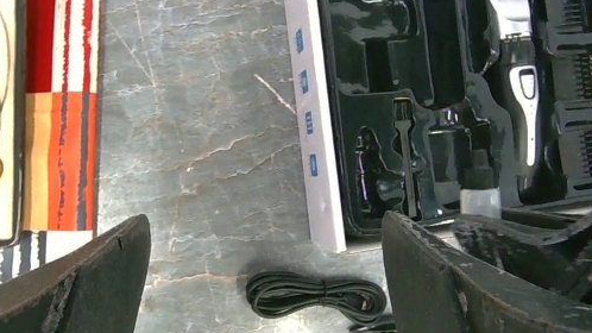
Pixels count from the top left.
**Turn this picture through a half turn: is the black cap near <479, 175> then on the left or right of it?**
left

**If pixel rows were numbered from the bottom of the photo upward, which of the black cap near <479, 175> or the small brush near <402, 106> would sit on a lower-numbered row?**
the black cap

